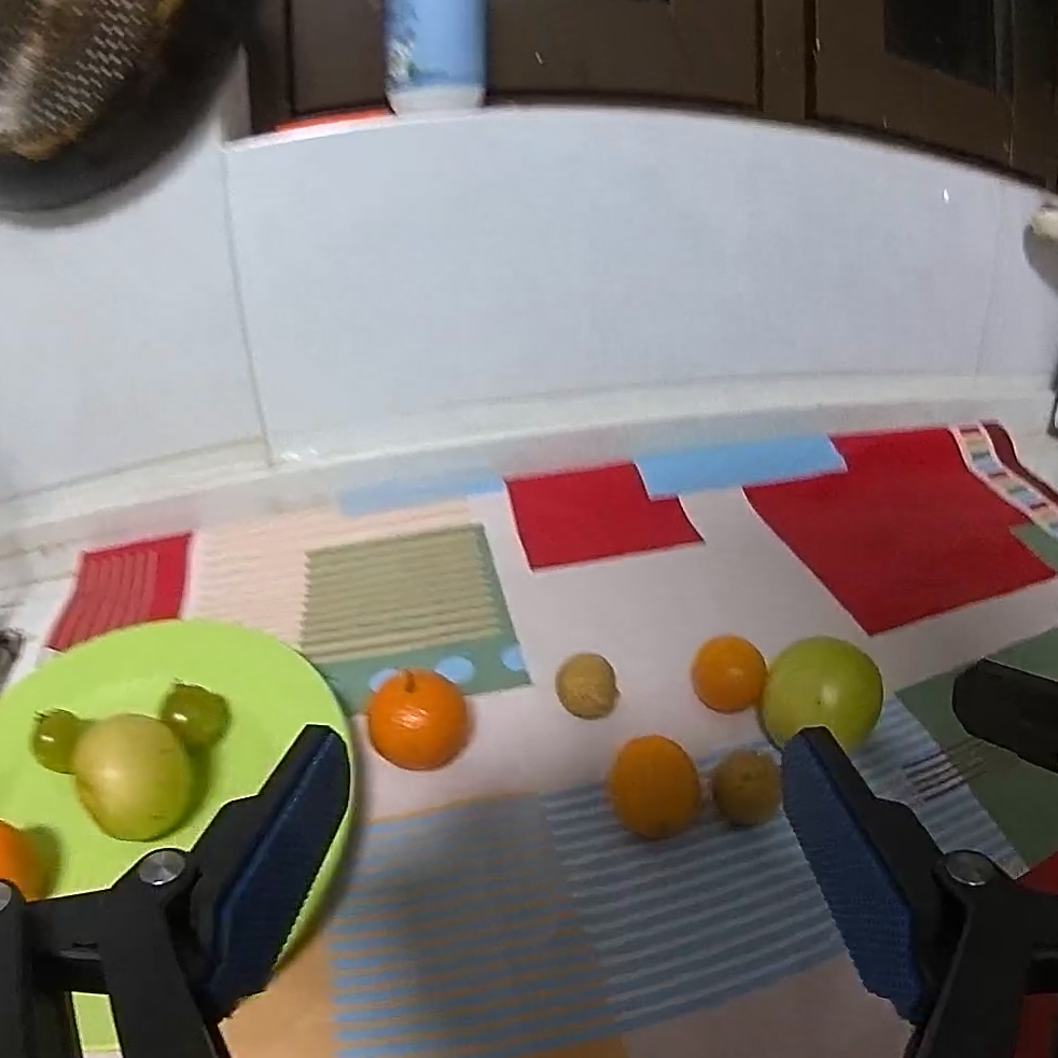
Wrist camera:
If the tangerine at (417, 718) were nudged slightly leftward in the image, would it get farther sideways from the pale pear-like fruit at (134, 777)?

no

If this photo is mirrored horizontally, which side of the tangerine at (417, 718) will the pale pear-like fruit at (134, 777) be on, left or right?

right

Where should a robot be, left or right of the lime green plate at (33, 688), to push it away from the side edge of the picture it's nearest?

left

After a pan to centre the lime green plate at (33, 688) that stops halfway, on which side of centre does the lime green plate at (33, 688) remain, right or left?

left

